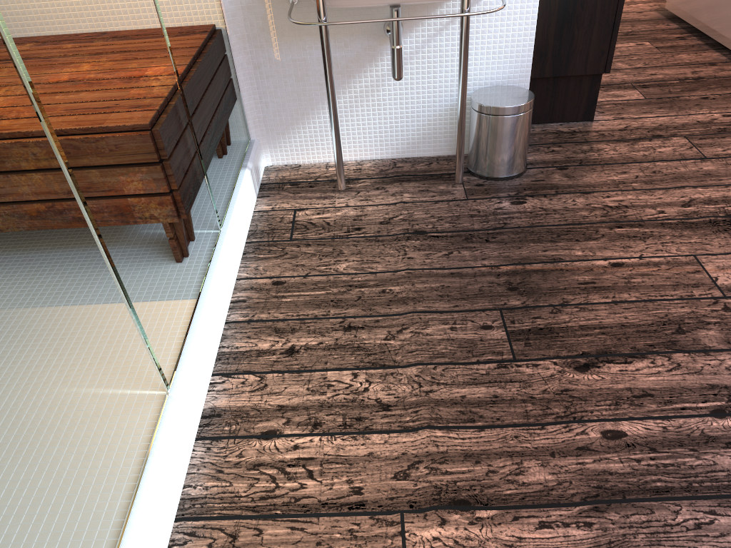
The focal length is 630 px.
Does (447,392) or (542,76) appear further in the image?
(542,76)

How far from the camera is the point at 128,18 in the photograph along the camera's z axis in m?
1.28

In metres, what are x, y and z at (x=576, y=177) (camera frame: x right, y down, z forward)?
(0.76, -0.44, 2.29)

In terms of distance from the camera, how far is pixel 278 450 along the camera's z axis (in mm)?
1392

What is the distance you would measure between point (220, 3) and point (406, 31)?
0.63 m

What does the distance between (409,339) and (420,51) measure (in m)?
1.15

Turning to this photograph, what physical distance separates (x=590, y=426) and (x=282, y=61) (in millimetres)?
1628

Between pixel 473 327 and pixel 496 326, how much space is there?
6 cm

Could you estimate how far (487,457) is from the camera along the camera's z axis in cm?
134

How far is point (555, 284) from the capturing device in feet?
5.88

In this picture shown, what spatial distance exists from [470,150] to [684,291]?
926mm

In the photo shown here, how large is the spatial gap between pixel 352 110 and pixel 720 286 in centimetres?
138

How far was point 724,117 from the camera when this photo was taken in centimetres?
263

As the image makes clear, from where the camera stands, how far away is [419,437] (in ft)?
4.58

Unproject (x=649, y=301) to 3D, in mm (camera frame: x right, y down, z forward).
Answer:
(765, 6, 1705)

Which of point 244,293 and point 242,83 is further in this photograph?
point 242,83

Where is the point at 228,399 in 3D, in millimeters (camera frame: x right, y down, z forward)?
(-328, 242, 1517)

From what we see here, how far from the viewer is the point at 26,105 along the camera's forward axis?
0.87 metres

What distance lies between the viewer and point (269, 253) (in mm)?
2009

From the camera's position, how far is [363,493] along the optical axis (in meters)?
1.30

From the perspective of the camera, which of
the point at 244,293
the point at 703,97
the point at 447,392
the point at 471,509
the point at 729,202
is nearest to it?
the point at 471,509

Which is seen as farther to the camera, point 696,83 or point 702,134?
point 696,83

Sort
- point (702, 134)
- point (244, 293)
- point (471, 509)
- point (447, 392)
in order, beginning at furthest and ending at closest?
point (702, 134), point (244, 293), point (447, 392), point (471, 509)
